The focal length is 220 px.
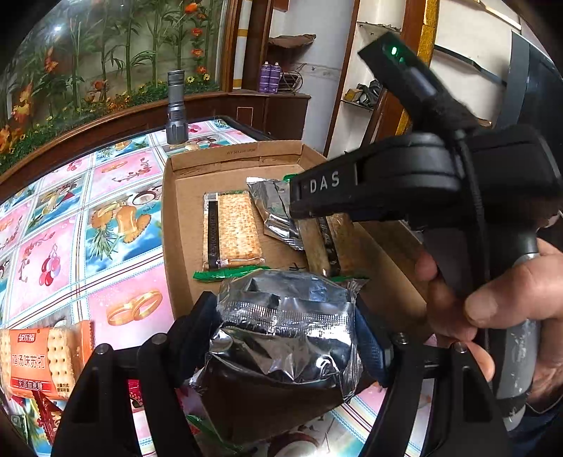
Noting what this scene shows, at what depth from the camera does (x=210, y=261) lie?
15.6 cm

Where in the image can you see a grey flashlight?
(176, 105)

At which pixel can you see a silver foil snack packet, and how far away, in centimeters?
(285, 338), 8.7 centimeters

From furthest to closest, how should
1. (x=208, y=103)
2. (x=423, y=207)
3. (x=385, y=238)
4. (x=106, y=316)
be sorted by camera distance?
(x=208, y=103), (x=385, y=238), (x=106, y=316), (x=423, y=207)

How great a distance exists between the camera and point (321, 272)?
0.522 feet

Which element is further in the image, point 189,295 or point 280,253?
point 280,253

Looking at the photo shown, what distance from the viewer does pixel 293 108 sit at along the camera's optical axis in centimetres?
135.2

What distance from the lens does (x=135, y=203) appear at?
0.751 ft

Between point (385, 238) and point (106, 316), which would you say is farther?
point (385, 238)

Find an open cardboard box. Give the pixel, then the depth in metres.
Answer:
[169,225], 0.169 metres

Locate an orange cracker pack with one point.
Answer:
(42,359)

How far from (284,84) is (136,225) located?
1482mm

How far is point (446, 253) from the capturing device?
0.264 feet

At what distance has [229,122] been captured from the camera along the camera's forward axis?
486mm

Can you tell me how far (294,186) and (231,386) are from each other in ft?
0.412

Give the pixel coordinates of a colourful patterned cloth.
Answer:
(70,229)

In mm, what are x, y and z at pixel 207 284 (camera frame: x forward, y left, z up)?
(160, 58, -37)

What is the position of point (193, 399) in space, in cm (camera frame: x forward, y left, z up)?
(10.1, 5.6, -10.4)

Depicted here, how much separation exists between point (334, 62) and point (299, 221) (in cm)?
153.5

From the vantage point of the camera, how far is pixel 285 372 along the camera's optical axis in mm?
81

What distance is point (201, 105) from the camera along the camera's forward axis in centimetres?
105.0

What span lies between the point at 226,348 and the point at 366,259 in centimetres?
16.6
